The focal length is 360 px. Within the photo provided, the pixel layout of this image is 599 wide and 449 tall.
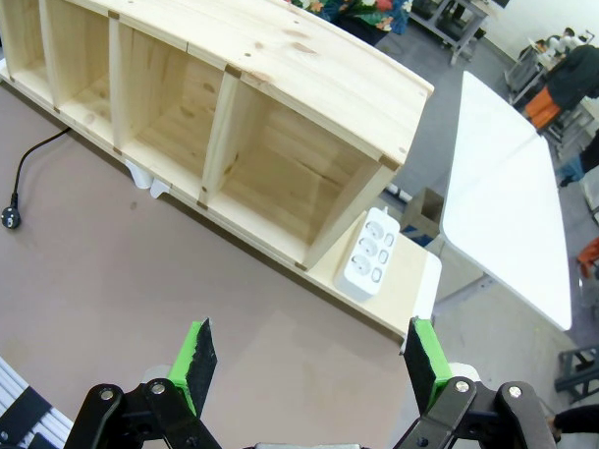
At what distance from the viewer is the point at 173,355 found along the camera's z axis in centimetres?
49.5

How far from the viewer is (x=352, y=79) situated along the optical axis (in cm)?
40.5

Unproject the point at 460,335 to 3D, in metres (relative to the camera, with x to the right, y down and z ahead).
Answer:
(0.932, 0.642, 1.855)

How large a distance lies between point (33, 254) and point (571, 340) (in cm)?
331.5

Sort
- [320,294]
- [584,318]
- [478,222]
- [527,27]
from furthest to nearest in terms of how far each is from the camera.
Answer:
[527,27], [584,318], [478,222], [320,294]

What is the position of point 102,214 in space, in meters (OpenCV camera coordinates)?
(-0.348, -0.019, 0.563)

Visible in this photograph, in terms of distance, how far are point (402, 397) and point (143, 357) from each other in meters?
0.451

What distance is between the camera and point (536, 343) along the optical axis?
2048 millimetres

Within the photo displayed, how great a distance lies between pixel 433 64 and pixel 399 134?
13.017ft

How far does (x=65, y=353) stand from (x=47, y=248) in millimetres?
182

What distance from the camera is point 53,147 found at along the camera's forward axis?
0.584 meters

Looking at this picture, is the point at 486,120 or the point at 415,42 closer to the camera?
the point at 486,120

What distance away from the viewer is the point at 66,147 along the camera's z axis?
1.953ft

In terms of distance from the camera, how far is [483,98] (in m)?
1.467

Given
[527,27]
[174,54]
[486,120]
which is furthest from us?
[527,27]

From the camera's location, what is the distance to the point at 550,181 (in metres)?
1.312

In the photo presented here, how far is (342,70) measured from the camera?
409 mm

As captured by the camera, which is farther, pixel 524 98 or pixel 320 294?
pixel 524 98

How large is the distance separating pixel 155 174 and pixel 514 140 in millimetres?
1461

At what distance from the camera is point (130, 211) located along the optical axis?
58.4cm

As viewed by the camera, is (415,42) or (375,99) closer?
(375,99)

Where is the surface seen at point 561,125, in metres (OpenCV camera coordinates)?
(3.843, -1.482, 4.096)

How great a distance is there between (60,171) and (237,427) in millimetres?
555
